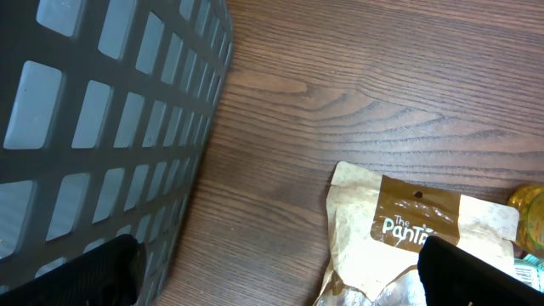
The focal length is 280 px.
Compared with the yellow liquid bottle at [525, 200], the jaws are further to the left in the image.
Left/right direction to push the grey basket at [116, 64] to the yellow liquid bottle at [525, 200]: right.
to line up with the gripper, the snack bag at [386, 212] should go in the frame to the left.
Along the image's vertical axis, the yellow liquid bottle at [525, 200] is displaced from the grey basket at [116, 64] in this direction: down.
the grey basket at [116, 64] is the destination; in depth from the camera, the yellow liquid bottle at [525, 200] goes closer
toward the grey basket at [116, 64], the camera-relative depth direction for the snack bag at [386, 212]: closer
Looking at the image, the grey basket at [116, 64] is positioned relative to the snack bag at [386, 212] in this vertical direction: up.
